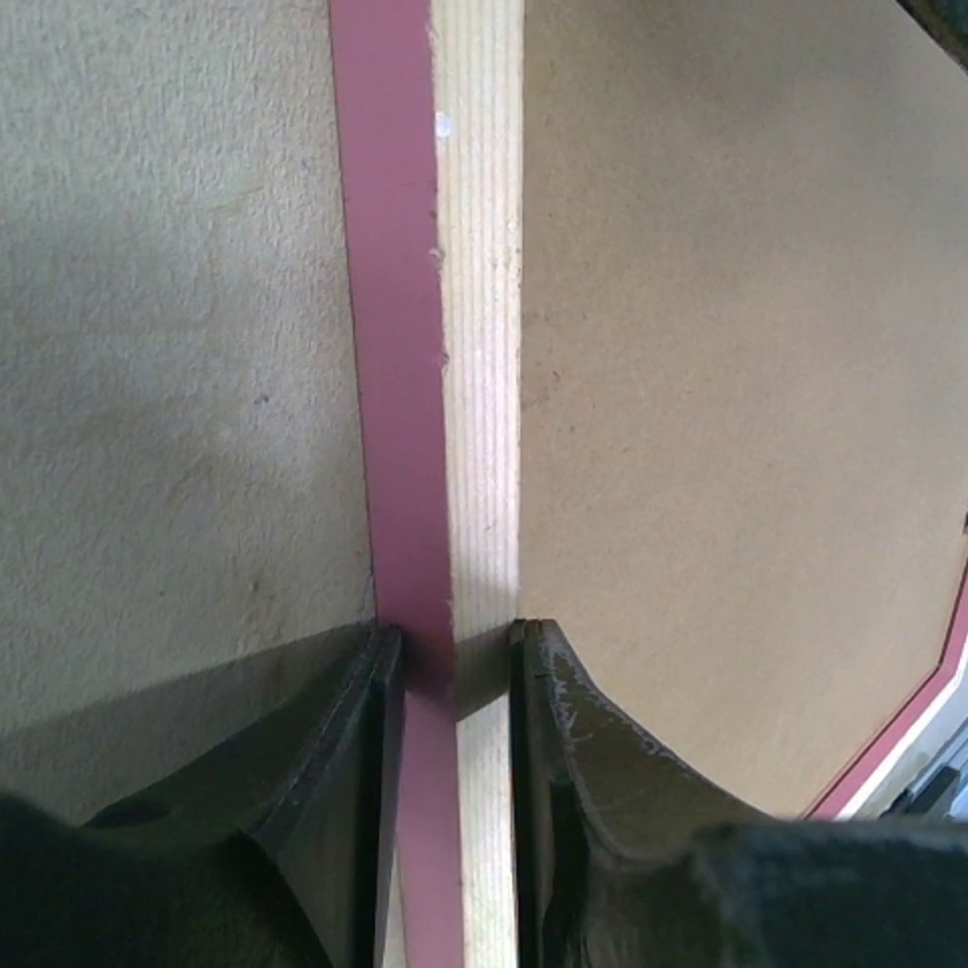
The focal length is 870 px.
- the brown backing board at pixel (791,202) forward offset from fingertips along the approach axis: 109 millimetres.
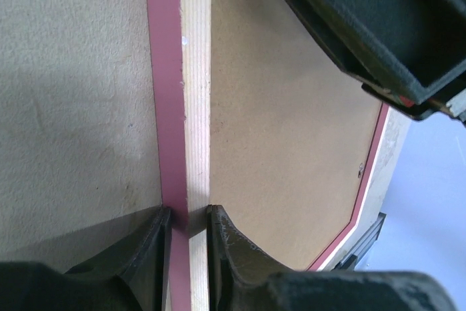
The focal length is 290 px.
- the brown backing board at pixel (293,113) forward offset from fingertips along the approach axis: 94 millimetres.
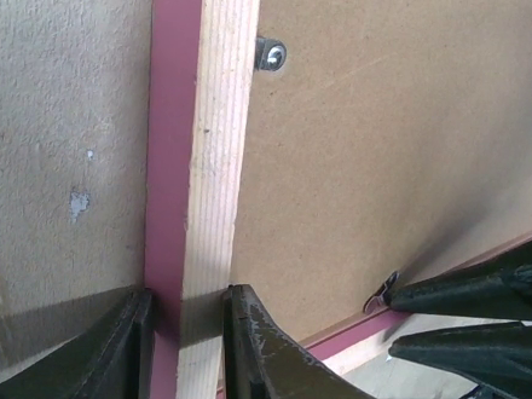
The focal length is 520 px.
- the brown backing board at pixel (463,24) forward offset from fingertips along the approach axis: 85 millimetres.
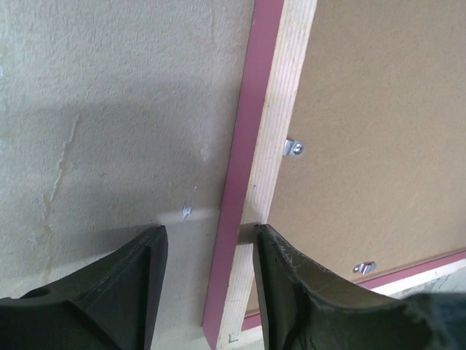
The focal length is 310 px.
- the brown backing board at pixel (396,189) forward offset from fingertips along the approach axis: 57 millimetres.
